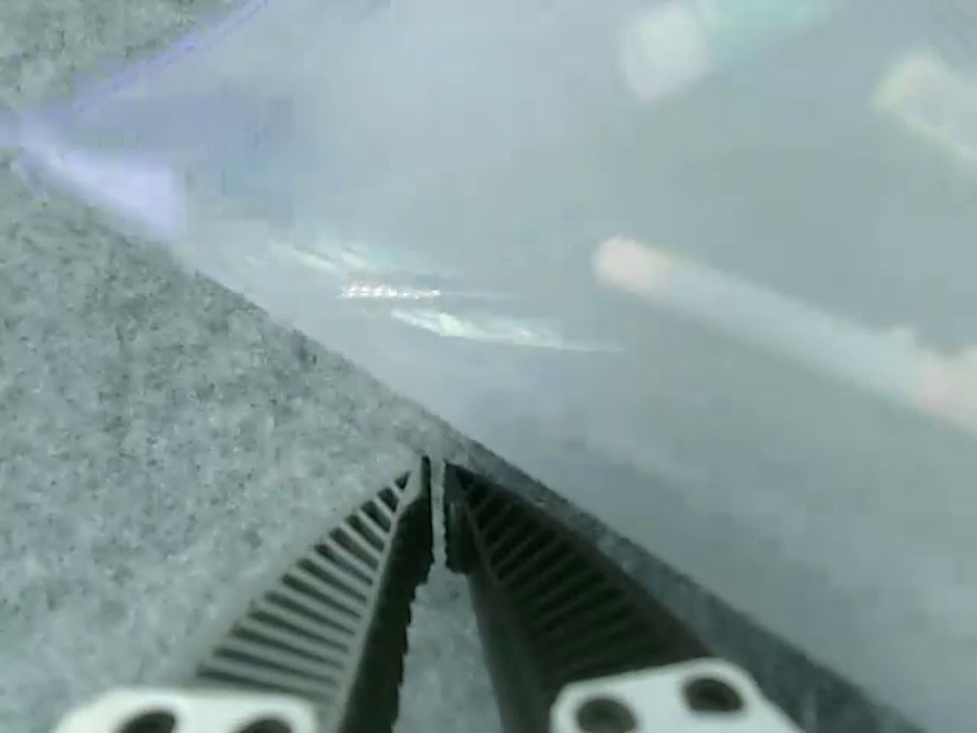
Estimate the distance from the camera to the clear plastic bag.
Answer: In camera coordinates, the clear plastic bag has a depth of 161 mm.
